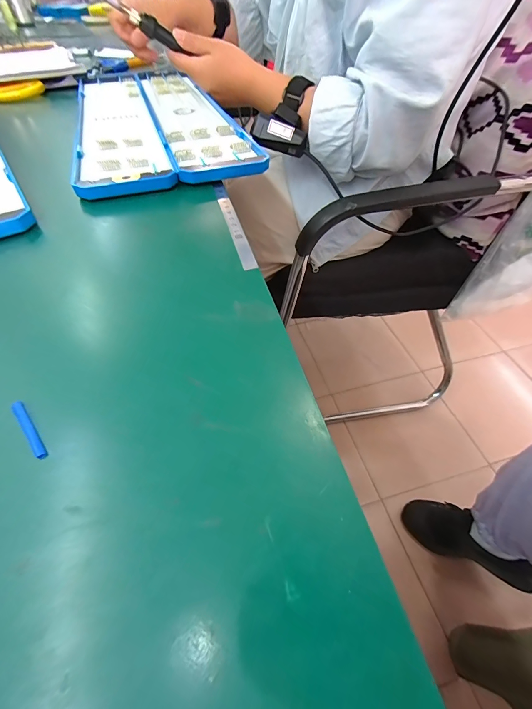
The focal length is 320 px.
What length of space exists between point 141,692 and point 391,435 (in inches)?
28.14

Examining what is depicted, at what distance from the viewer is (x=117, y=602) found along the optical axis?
0.39 meters

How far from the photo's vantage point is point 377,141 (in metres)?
0.39

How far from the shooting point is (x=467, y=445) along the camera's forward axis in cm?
83.4

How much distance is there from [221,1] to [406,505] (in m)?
1.06

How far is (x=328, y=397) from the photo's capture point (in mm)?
919

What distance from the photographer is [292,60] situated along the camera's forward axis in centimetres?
44.8

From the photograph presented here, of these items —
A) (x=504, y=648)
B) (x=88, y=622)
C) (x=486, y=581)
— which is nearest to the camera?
(x=88, y=622)

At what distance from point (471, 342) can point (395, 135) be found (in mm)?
865

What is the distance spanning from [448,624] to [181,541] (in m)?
0.57

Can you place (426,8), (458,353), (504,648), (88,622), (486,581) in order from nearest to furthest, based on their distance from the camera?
(426,8) → (88,622) → (504,648) → (486,581) → (458,353)

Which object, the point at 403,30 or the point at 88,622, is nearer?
the point at 403,30

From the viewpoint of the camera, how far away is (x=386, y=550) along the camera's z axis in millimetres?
694

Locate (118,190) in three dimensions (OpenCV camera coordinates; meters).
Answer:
(-0.128, -0.142, 0.274)

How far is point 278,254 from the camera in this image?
21.03 inches

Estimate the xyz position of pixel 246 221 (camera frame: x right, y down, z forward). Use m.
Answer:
(-0.033, -0.224, 0.529)

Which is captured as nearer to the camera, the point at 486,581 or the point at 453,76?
the point at 453,76

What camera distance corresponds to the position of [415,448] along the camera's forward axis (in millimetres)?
837

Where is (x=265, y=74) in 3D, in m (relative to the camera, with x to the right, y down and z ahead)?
(0.000, -0.369, 0.415)

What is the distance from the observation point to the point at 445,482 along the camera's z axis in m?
0.77

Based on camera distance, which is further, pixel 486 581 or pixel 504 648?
pixel 486 581

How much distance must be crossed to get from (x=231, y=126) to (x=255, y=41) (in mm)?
406

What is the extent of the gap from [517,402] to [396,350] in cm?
36.6
